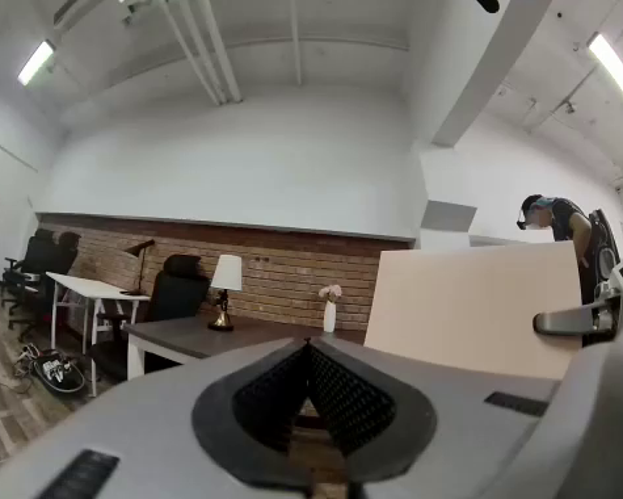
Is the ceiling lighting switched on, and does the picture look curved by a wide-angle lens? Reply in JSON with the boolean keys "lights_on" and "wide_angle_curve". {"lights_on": true, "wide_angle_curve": true}
How far away from the viewer does the spot at pixel 280,269 sit? 1.5 m
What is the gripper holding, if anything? Nothing that can be seen
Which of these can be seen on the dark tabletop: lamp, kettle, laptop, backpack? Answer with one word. Lamp
The table near 181,335 or the spot at pixel 331,210: which one is farther away from the camera? The spot at pixel 331,210
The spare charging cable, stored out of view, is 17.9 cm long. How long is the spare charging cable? The spare charging cable is 17.9 cm long.
